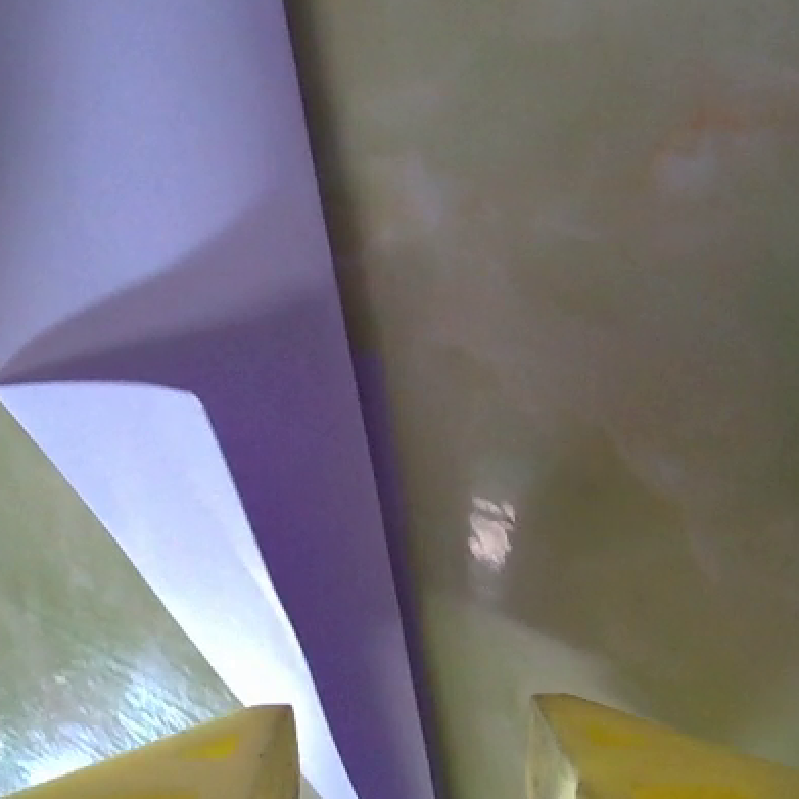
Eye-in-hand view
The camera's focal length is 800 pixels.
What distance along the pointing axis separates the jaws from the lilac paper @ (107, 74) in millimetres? 67
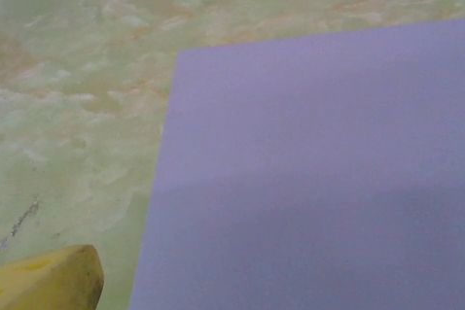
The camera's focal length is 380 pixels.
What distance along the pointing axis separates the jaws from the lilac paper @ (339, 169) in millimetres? 90
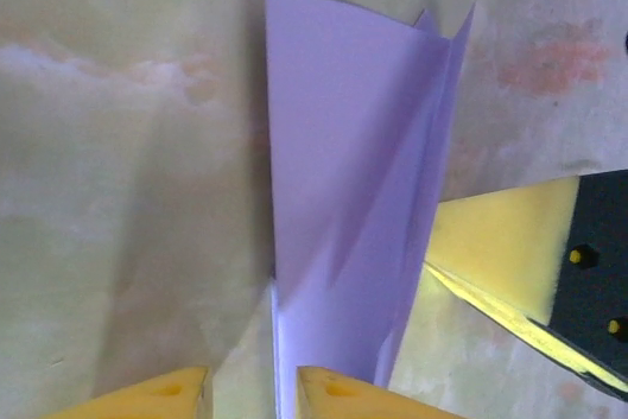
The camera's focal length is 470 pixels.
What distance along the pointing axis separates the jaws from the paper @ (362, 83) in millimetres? 49
